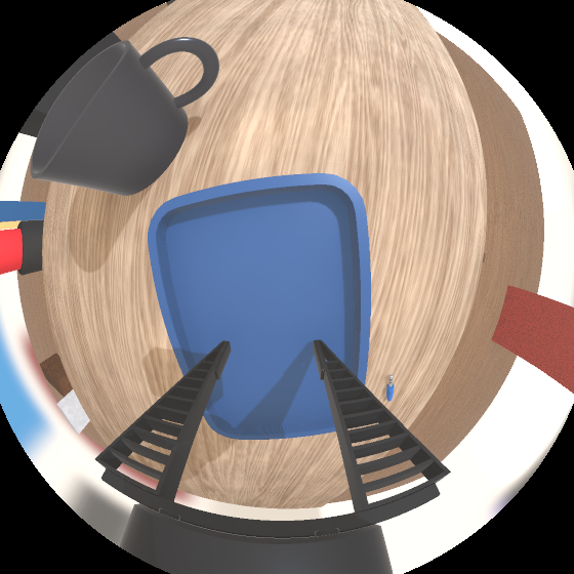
* **range the surface at <322, 278> to the tray near <265, 295>:** 0.037 metres
* **point-to-point distance the surface at <418, 218>–the surface at <381, 116>:** 0.089 metres
* **sensor-to-surface at <246, 150> distance:** 0.102 metres
* **the plug near <390, 388> distance from viewpoint:** 0.140 metres
